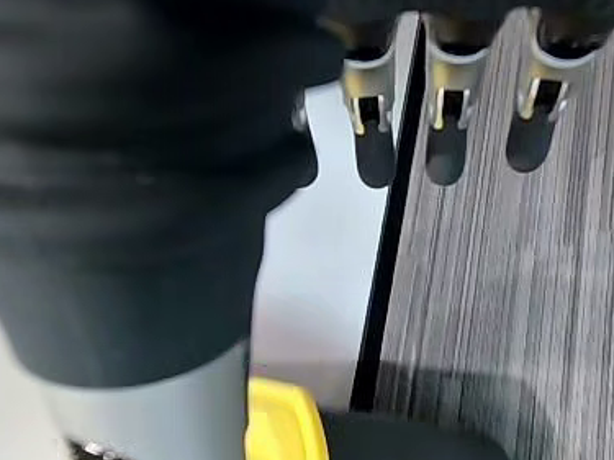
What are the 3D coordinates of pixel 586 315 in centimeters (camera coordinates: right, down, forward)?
(37.0, 11.1, 64.6)

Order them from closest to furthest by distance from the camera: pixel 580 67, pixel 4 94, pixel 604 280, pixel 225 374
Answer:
pixel 4 94, pixel 225 374, pixel 580 67, pixel 604 280

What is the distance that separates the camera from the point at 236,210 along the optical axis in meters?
0.065

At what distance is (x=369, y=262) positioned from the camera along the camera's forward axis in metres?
1.005

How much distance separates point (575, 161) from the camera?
0.725 meters

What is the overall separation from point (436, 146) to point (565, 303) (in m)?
0.593

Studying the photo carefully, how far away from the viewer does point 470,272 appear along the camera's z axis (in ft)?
2.613

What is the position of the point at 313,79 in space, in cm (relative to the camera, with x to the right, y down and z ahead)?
(0.1, -2.0, 7.0)

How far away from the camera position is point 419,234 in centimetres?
89.5

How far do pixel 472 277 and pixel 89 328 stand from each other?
78.6 centimetres

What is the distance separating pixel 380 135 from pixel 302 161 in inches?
4.29

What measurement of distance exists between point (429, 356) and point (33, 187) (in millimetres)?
807

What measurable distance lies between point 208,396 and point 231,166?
0.111 feet

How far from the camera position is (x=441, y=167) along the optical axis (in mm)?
186

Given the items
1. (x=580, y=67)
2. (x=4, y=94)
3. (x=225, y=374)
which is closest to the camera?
(x=4, y=94)

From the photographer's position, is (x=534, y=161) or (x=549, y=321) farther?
(x=549, y=321)

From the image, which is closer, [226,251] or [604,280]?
[226,251]

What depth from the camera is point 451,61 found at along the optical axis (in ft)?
0.486

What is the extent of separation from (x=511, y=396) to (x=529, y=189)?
0.311 metres

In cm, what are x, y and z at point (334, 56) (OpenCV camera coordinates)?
(0.4, -2.3, 7.2)

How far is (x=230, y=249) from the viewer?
67mm

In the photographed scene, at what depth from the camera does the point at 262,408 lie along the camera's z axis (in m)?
0.452

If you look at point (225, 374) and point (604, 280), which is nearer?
point (225, 374)
